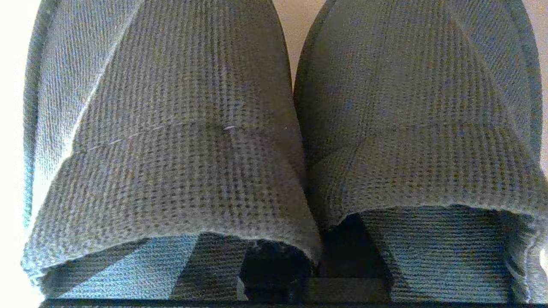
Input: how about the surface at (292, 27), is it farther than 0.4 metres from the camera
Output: No.
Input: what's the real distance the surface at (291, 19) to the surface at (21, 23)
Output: ~0.157 metres.
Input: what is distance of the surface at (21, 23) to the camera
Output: ~0.159 metres.
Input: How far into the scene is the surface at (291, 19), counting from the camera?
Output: ~0.168 metres.
